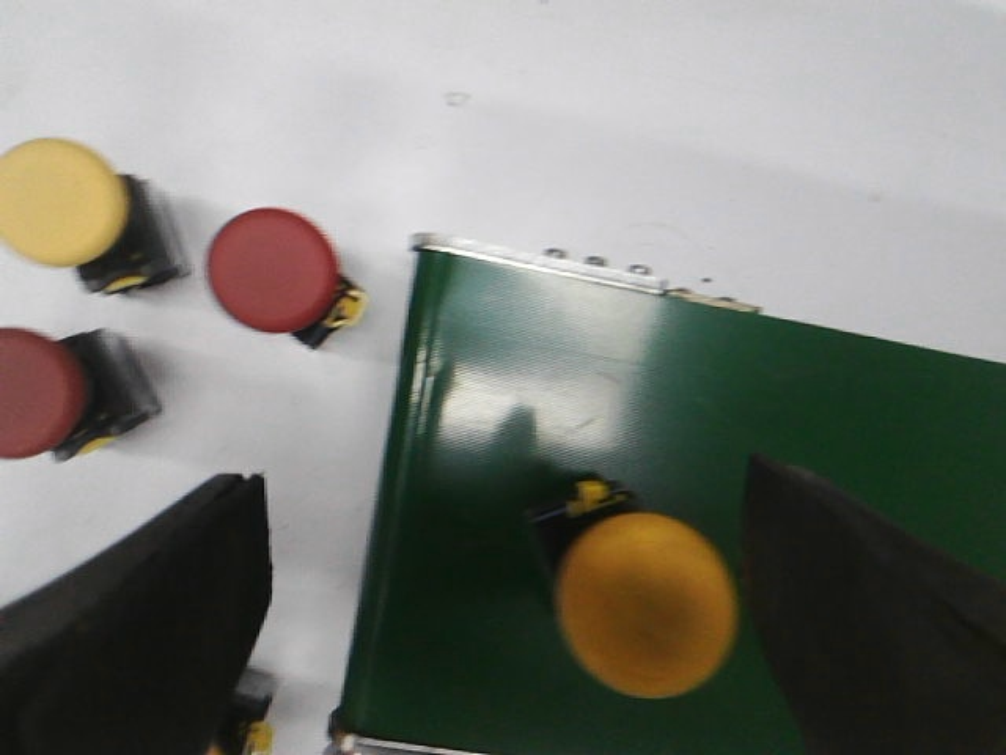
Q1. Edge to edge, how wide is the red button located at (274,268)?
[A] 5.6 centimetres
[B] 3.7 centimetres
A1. B

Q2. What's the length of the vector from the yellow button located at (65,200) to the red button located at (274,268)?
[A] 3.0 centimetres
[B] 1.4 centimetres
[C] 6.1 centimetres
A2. C

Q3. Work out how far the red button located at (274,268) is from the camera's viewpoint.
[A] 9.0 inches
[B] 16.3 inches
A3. A

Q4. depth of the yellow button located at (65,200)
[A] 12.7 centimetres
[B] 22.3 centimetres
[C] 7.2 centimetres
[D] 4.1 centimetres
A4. B

